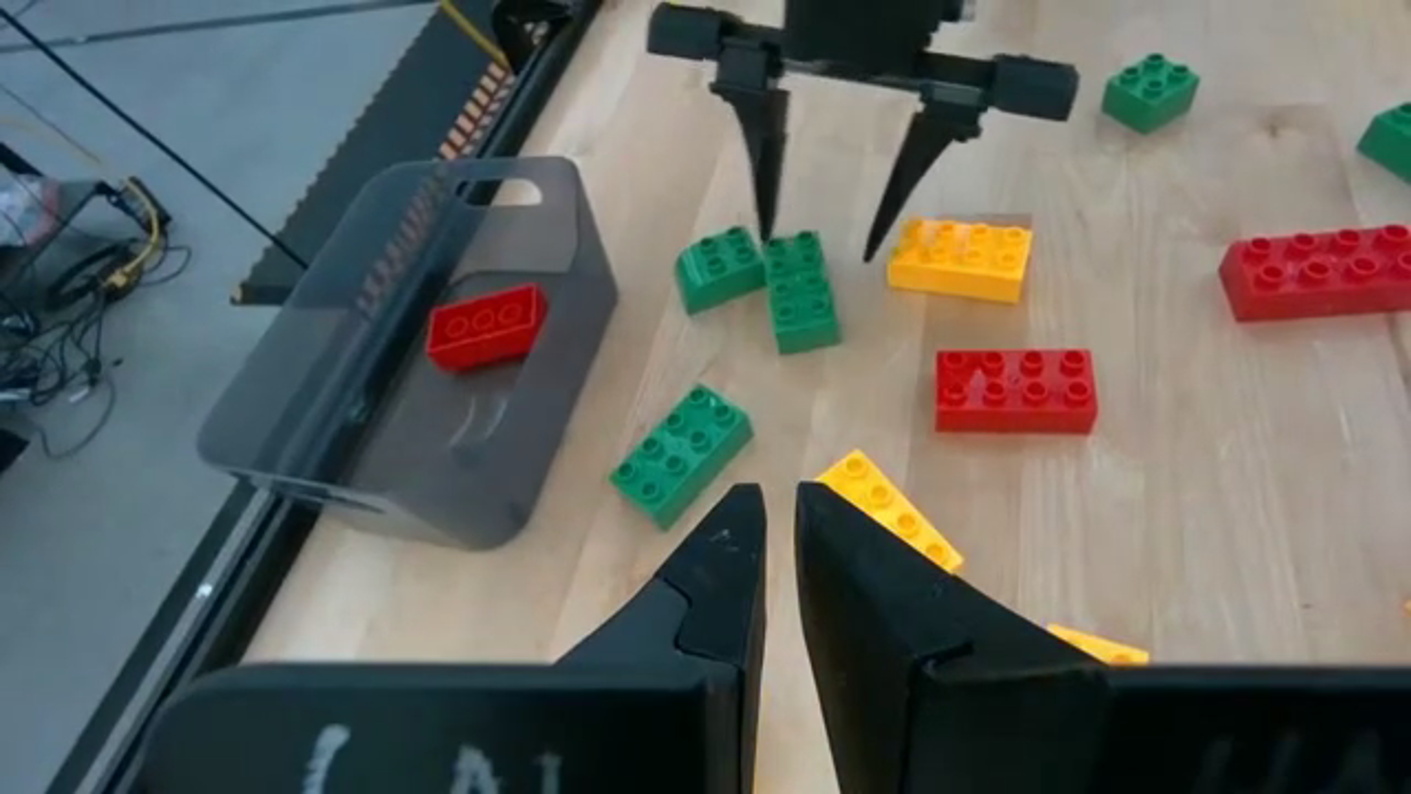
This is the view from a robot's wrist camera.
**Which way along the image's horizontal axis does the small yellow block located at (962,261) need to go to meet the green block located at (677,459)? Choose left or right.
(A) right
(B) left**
(B) left

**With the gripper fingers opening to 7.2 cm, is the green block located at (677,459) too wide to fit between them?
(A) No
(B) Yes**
(A) No

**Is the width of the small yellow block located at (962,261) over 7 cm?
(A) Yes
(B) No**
(B) No

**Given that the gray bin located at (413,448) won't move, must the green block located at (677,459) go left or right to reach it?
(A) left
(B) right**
(A) left

